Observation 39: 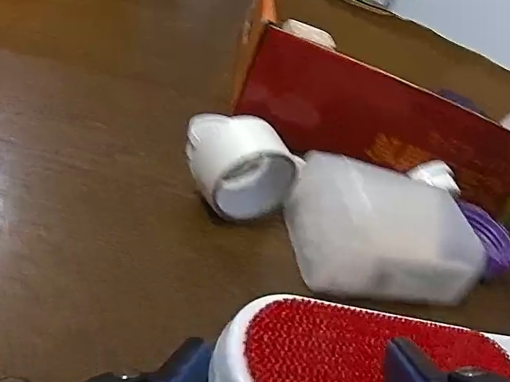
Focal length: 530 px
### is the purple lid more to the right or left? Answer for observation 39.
Right.

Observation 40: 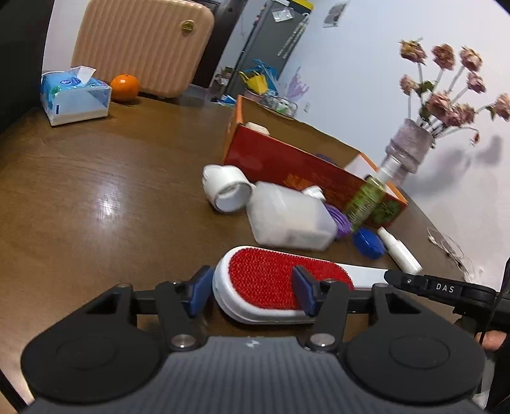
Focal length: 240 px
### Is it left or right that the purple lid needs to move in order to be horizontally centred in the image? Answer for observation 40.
Left.

